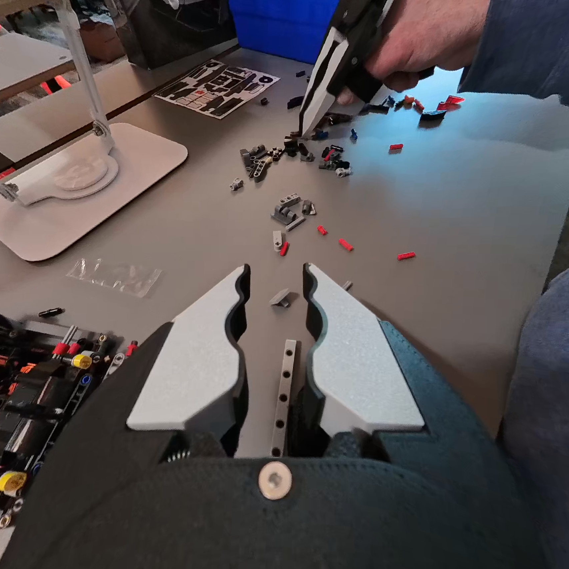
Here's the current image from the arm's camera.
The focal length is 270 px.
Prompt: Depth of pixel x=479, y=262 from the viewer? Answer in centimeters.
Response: Depth: 24.3 centimeters.

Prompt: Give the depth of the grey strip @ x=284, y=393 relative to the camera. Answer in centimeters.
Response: That's 18.2 centimeters.

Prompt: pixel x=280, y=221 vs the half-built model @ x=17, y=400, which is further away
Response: Pixel x=280, y=221, it's more distant.

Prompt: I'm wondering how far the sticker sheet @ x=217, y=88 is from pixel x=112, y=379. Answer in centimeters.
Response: Around 52.6 centimeters, point to point.

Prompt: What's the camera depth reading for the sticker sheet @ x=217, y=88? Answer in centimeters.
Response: Estimated at 45.7 centimeters.

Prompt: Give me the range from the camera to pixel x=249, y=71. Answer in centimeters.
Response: Roughly 48.3 centimeters from the viewpoint.

